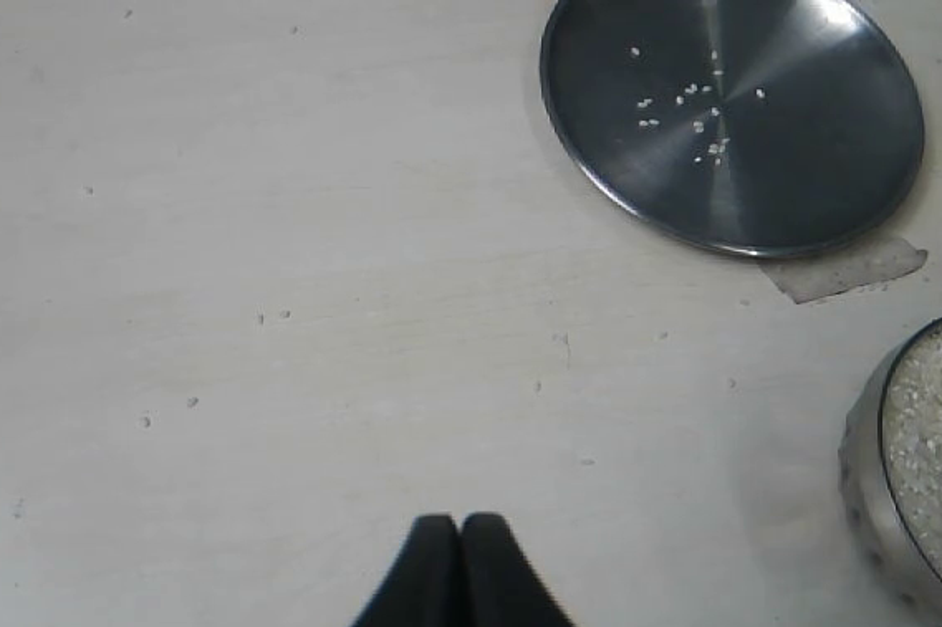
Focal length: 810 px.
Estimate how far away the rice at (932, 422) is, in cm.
31.6
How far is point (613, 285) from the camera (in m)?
0.390
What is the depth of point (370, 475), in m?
0.335
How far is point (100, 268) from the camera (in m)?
0.353
